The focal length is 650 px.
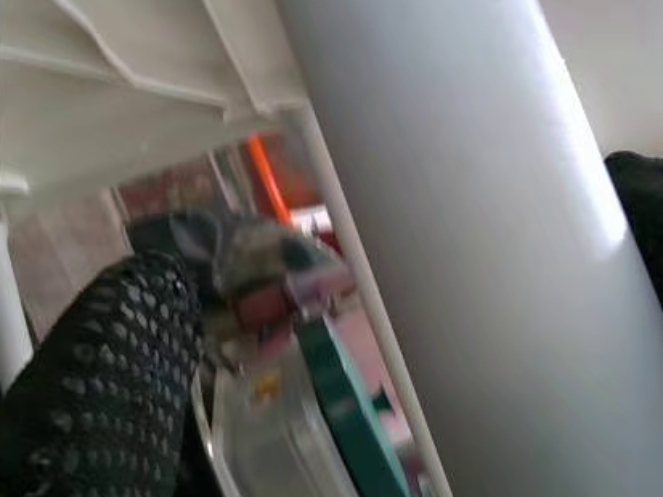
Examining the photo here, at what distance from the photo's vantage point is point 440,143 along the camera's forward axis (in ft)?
0.245

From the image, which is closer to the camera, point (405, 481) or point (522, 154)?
point (522, 154)

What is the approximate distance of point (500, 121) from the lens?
0.243ft

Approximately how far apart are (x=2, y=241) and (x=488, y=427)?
0.528 meters

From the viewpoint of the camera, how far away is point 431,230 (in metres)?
0.075

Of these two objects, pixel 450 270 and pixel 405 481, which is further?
pixel 405 481

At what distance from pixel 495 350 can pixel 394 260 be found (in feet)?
0.052

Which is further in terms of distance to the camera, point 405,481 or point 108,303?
point 405,481

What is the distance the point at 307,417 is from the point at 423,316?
2.512 feet

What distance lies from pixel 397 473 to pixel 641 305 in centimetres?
78.6

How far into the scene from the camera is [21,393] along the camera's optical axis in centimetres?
6.9

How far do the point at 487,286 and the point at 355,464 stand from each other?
78.5cm

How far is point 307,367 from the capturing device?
0.892 metres

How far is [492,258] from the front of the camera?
0.073 m

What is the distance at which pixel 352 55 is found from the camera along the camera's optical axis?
0.078 metres

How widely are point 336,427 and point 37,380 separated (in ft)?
2.540

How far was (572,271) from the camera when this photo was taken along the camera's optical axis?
0.234 ft

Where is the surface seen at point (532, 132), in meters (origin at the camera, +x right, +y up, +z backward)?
(0.023, 0.013, -0.074)

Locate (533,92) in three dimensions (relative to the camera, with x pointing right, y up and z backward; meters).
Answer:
(0.024, 0.018, -0.075)

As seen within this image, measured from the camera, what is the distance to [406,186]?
0.077m

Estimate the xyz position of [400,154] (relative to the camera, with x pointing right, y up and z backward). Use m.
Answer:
(0.008, 0.011, -0.077)
